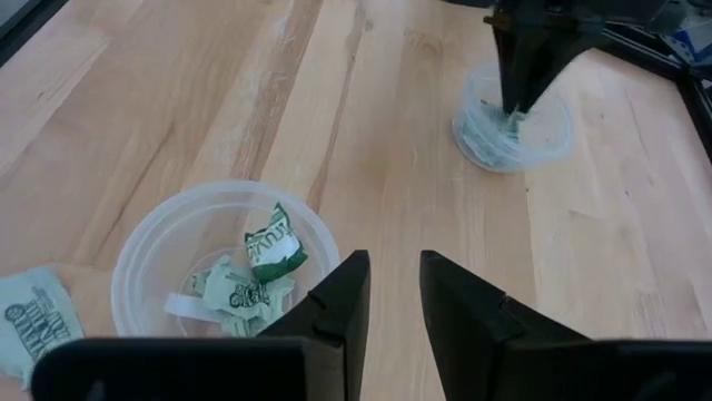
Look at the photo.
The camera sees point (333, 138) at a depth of 30.0 cm.
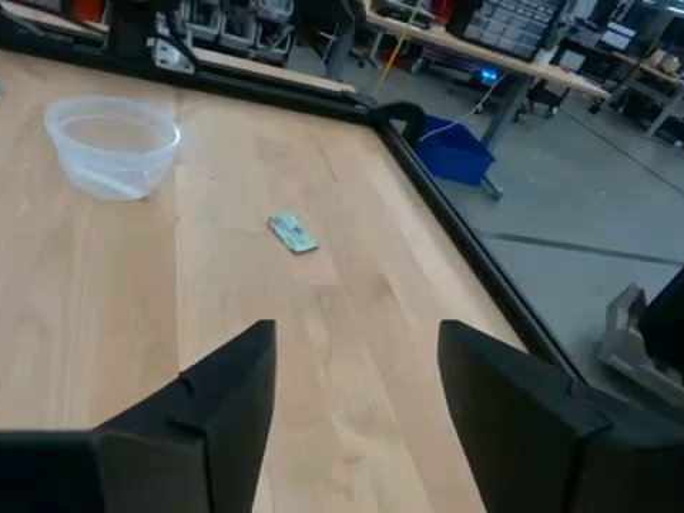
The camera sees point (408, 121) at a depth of 75.0 cm.
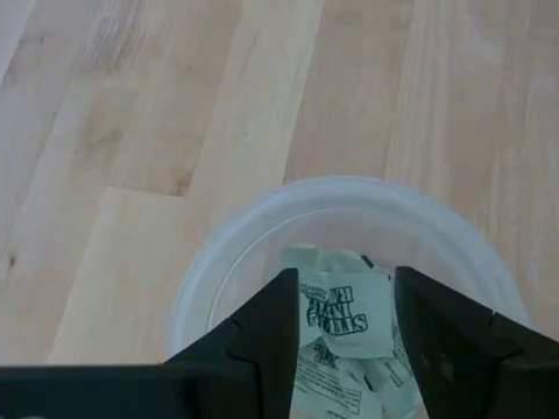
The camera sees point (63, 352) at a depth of 17.4 cm.
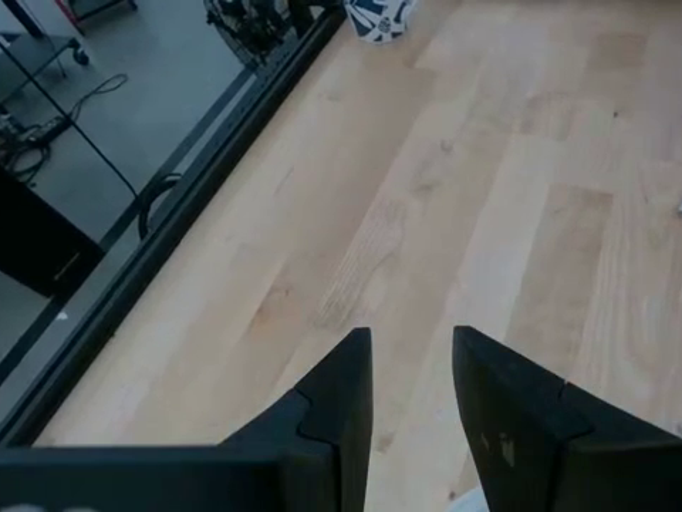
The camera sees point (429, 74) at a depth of 47.8 cm.
